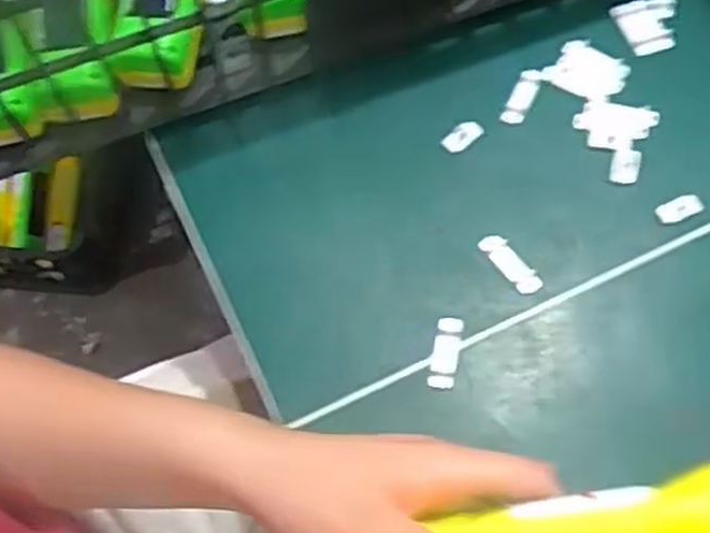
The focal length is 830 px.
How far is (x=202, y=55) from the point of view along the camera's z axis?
19.29 inches

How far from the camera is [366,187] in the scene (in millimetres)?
465

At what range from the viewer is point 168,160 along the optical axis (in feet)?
1.550

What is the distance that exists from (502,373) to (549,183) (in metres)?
0.114

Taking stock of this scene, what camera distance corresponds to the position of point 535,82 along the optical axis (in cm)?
48.6

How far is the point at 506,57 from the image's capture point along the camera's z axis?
1.620ft

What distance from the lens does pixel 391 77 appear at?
1.609 ft

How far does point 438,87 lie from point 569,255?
0.125 metres

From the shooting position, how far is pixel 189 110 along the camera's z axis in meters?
0.481

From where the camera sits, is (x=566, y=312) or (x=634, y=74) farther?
(x=634, y=74)

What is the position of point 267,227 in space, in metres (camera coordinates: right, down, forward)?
(-0.048, -0.021, 0.457)

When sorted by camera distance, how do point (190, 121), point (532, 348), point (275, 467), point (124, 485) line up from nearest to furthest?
point (275, 467) → point (124, 485) → point (532, 348) → point (190, 121)

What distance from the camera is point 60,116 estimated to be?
0.467 metres

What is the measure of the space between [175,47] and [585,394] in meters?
0.282

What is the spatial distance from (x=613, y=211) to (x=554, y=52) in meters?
0.105

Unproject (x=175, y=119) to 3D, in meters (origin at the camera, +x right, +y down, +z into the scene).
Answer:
(-0.102, -0.083, 0.479)

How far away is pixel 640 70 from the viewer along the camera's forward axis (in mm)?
488

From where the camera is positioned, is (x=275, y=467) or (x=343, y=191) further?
(x=343, y=191)

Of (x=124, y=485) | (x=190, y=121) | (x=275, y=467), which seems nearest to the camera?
(x=275, y=467)

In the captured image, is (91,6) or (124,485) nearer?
(124,485)

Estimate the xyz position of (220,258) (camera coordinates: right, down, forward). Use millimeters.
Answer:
(-72, -4, 450)

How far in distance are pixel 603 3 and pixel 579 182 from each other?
0.122 meters
